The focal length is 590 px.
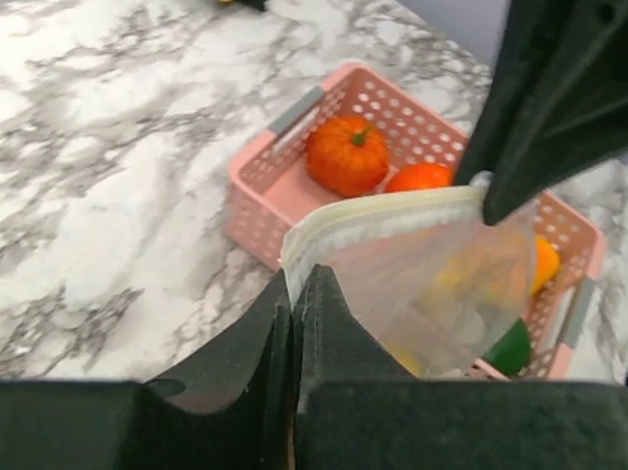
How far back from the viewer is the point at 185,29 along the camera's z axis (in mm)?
641

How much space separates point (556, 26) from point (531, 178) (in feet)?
0.188

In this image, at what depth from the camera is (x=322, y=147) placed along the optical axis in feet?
1.767

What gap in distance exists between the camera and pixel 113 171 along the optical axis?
0.513 meters

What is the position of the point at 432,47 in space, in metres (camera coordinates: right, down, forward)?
(0.157, -0.250, 0.763)

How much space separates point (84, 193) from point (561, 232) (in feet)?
1.413

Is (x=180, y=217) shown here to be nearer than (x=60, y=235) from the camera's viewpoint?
No

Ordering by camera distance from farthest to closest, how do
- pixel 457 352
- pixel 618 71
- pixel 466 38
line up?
pixel 466 38 > pixel 457 352 > pixel 618 71

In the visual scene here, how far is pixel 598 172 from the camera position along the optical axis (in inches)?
28.28

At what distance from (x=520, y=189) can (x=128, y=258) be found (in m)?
0.340

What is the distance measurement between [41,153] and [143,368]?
0.211 metres

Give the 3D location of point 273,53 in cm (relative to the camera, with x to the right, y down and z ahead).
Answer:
(-4.6, -20.8, 66.2)

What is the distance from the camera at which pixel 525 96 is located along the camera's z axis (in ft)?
0.710

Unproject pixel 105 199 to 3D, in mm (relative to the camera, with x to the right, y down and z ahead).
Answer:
(-174, -30, 496)

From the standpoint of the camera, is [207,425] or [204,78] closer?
[207,425]

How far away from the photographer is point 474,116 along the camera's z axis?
2.321ft

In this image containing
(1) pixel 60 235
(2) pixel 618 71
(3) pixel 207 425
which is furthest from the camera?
(1) pixel 60 235

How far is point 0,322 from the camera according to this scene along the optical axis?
1.371 ft

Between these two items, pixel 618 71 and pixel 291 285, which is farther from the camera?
pixel 618 71

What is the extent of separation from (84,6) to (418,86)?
38.8cm

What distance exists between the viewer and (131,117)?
551mm

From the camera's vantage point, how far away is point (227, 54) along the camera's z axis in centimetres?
63.7

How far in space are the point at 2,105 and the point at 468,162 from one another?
1.483 feet
